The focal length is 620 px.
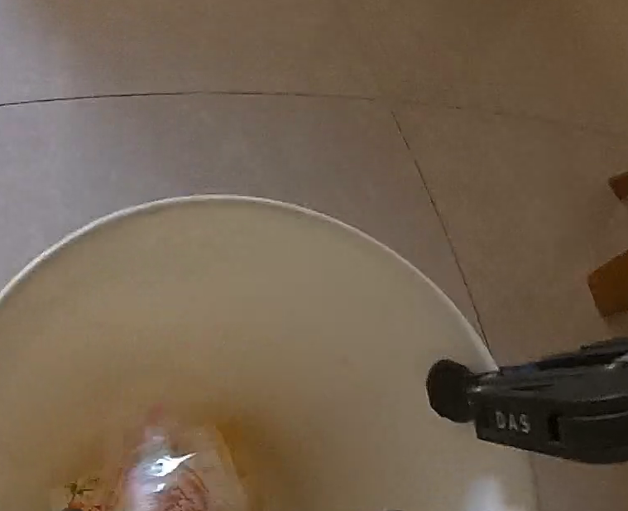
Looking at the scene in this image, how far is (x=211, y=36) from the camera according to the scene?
714 mm

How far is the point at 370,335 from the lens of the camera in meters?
0.307

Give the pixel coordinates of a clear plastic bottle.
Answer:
(159, 506)

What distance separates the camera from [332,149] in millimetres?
687

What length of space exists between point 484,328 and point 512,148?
1.050 ft

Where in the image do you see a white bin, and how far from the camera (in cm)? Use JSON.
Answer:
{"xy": [227, 208], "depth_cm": 26.0}

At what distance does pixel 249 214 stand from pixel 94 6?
54.9cm

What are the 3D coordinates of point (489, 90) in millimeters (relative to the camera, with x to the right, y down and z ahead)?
(267, -257, 891)

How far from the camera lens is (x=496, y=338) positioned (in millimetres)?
641

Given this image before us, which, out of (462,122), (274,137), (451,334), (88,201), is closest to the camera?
(451,334)

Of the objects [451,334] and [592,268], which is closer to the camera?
[451,334]

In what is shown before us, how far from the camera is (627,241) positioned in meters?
0.859

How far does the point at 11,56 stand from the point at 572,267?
71.8cm

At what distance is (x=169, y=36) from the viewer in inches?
27.12

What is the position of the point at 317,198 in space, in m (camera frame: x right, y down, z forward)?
(0.004, -0.060, 0.641)

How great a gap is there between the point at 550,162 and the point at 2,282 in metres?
0.745

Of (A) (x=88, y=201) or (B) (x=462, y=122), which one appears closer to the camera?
(A) (x=88, y=201)

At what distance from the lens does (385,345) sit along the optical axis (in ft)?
0.999

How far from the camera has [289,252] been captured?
0.943ft
